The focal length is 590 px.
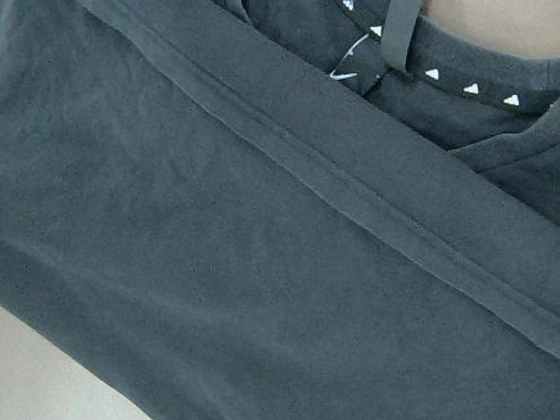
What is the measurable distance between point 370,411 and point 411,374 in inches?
1.50

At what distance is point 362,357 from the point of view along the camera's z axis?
1.075 feet

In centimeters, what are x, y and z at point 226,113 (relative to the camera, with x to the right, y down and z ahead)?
(-2.8, -5.2, 32.2)

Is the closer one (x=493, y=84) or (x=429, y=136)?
(x=493, y=84)

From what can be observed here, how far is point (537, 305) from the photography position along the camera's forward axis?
271 mm

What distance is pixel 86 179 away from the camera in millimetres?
378

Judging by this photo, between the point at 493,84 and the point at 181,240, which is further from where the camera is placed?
the point at 181,240

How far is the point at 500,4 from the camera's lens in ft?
0.869

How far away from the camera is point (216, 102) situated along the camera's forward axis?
0.324 m

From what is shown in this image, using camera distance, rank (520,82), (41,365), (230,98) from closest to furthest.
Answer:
1. (520,82)
2. (230,98)
3. (41,365)

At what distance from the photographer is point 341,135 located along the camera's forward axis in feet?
0.975

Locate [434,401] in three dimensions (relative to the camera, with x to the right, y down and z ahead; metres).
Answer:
(0.084, 0.104, 0.318)

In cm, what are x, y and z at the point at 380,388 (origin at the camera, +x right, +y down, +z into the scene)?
(5.7, 10.1, 33.0)

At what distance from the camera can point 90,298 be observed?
400 millimetres

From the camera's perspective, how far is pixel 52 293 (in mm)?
408

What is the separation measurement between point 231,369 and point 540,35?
0.837 feet

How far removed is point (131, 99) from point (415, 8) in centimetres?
17.3

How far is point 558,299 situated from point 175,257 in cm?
21.3

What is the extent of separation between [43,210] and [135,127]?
0.091 metres

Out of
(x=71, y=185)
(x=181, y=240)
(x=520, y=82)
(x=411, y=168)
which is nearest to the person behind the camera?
(x=520, y=82)

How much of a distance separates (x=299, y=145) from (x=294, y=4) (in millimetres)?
71

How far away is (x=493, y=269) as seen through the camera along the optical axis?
0.909ft

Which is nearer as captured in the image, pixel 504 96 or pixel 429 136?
pixel 504 96
